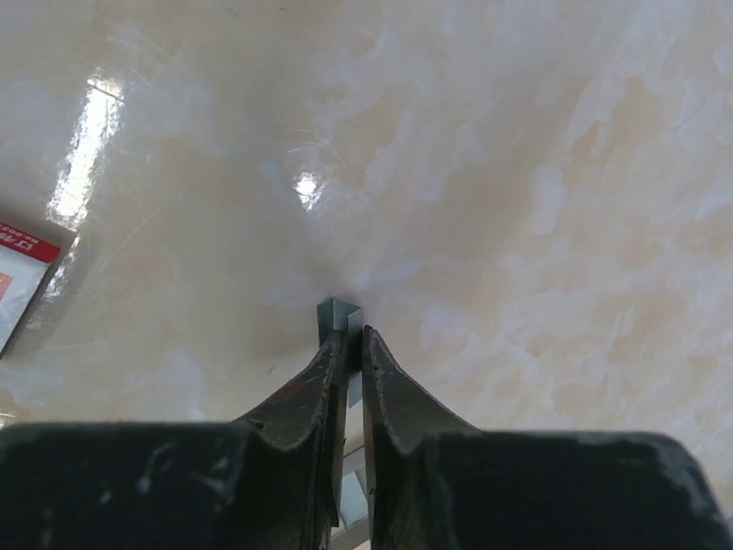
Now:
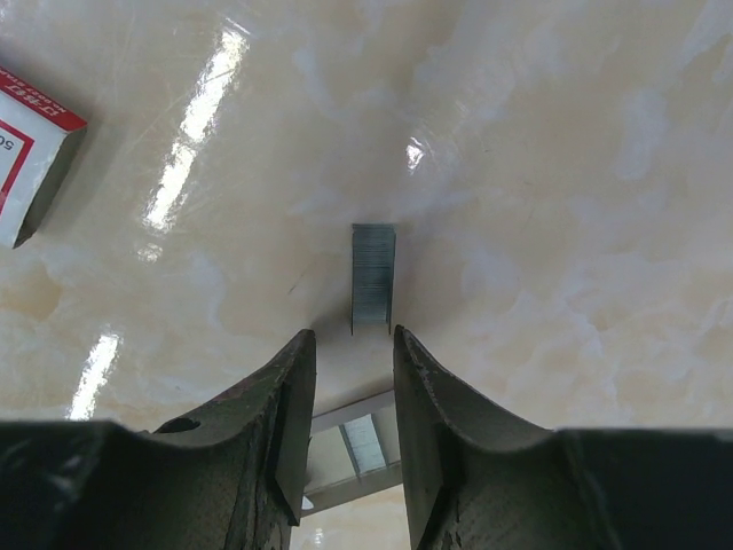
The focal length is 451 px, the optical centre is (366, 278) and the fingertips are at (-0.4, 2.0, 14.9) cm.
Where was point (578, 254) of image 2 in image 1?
[512, 298]
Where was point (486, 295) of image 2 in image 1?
[442, 343]
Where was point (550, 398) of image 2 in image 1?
[503, 420]
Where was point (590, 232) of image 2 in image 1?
[518, 279]
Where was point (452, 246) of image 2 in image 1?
[410, 308]
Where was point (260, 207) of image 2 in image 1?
[235, 302]
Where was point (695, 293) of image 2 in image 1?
[602, 314]
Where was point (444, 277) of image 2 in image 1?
[406, 335]
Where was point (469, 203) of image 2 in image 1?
[420, 270]
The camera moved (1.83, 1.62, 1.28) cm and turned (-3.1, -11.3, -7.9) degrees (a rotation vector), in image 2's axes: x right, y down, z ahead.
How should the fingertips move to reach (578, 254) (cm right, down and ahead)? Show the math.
Same point in image 1: (512, 298)
Lens distortion: small
Without the rotation = (512, 298) rotated by (3.1, 11.3, 7.9) degrees = (615, 302)
Shift in y = 302 - 254 = 48 px
Pixels from centre = 302 - 278 = 24 px
Depth = (focal length × move down - pixels from centre × move ahead) / shift = (451 × 1.62 - 24 × 1.28) / 48 = (730.62 - 30.72) / 48 = 699.9 / 48 = 14.6 cm
Right of the camera = (x - centre x) × depth / focal length = (578 - 366) × 14.6 / 451 = 6.9 cm
Down from the camera = (y - centre y) × depth / focal length = (254 - 278) × 14.6 / 451 = -0.8 cm
Offset = (right, down, depth) - fingertips = (6.9, -0.8, 14.6) - (-0.4, 2.0, 14.9) = (7.3, -2.8, -0.3) cm
Between the fingers? no
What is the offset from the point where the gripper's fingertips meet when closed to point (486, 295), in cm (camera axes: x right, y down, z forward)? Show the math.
Same point in image 1: (442, 343)
Lens distortion: small
Without the rotation = (442, 343) rotated by (3.1, 11.3, 7.9) degrees = (528, 338)
Shift in y = 338 - 295 = 43 px
Pixels from centre = 338 - 278 = 60 px
Depth = (focal length × move down - pixels from centre × move ahead) / shift = (451 × 1.62 - 60 × 1.28) / 43 = (730.62 - 76.8) / 43 = 653.82 / 43 = 15.2 cm
Right of the camera = (x - centre x) × depth / focal length = (486 - 366) × 15.2 / 451 = 4.0 cm
Down from the camera = (y - centre y) × depth / focal length = (295 - 278) × 15.2 / 451 = 0.6 cm
Offset = (right, down, depth) - fingertips = (4.0, 0.6, 15.2) - (-0.4, 2.0, 14.9) = (4.4, -1.4, 0.3) cm
Between the fingers? maybe
